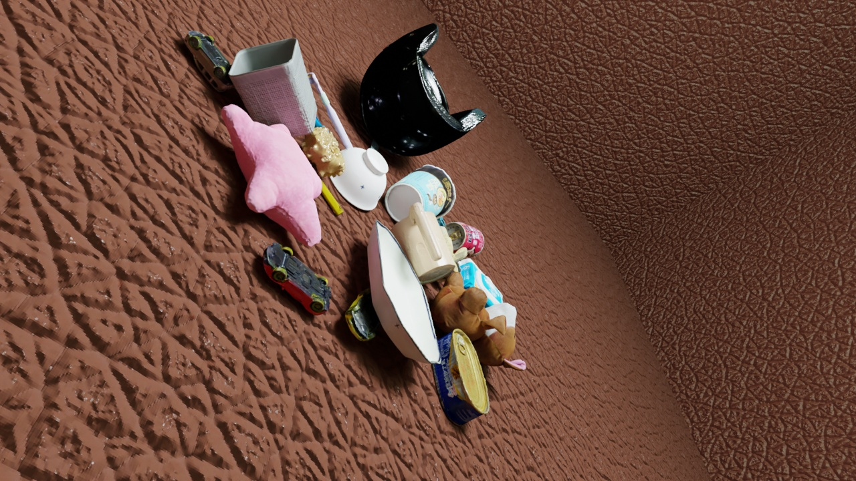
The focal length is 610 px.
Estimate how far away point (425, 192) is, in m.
1.10
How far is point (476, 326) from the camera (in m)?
1.00
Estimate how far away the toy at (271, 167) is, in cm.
80.4
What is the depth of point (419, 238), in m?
1.00
